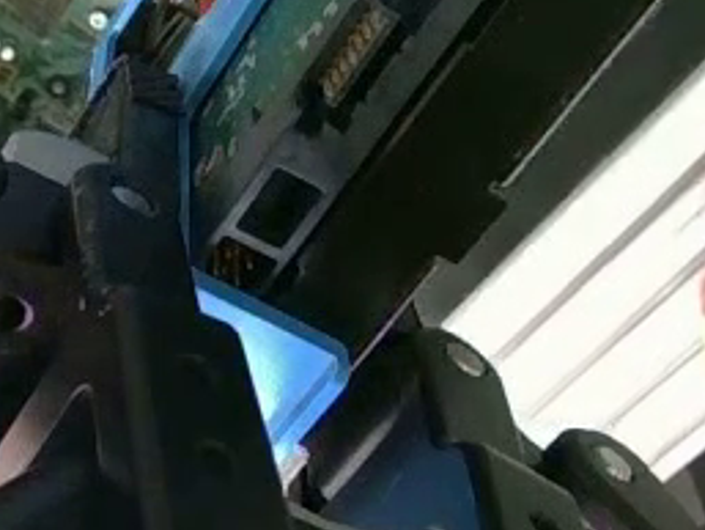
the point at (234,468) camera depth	0.081 m
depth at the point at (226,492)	0.078 m
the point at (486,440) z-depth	0.118 m
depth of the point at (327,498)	0.128 m
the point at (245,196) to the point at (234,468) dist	0.048 m
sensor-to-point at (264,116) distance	0.127 m
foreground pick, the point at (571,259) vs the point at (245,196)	the point at (245,196)
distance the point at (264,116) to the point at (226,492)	0.059 m
